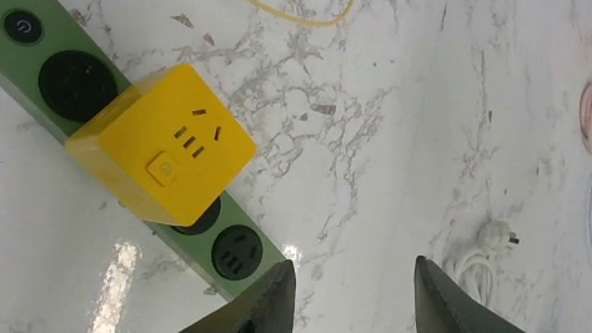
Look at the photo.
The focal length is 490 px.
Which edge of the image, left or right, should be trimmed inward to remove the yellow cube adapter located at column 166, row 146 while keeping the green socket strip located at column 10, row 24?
right
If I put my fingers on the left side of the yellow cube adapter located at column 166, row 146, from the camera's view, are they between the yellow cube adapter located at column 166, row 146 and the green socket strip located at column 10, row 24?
yes
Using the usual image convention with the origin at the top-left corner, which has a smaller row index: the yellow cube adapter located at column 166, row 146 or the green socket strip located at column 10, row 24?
the green socket strip
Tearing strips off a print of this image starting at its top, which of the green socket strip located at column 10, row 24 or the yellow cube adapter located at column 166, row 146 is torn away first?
the green socket strip
